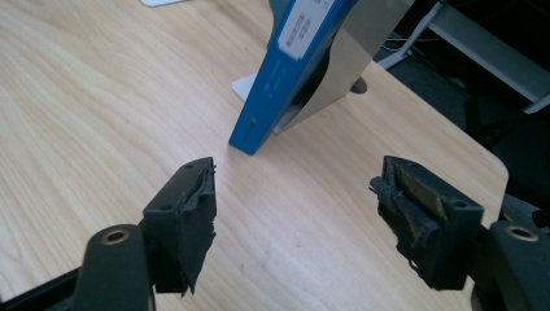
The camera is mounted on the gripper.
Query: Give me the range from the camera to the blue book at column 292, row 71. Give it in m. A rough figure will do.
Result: 0.19 m
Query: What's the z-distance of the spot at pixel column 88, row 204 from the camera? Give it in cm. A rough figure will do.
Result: 21 cm
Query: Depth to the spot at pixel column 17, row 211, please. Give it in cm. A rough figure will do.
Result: 19 cm
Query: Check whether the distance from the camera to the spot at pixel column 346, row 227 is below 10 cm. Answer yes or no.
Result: no
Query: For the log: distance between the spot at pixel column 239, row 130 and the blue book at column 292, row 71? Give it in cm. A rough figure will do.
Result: 9 cm
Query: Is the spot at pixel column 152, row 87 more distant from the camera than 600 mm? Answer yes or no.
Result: no
